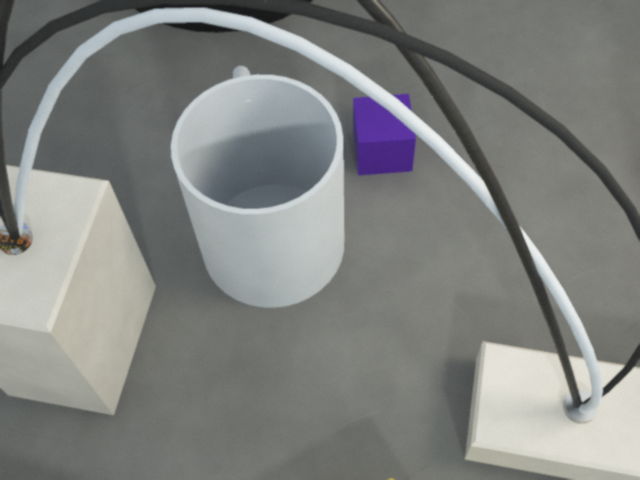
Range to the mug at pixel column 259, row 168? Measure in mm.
~541 millimetres.

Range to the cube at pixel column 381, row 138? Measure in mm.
~534 millimetres.

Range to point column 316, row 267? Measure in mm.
~495 millimetres.

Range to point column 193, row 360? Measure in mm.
~502 millimetres.

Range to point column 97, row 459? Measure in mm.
~475 millimetres.

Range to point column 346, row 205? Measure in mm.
~553 millimetres.

